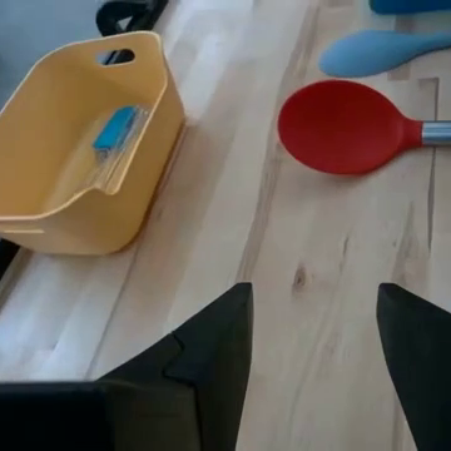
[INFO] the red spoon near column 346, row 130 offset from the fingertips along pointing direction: 21.9 centimeters
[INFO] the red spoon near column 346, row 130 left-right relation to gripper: Right
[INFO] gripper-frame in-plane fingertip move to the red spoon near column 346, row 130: Right by 4.0 centimeters, up by 2.0 centimeters
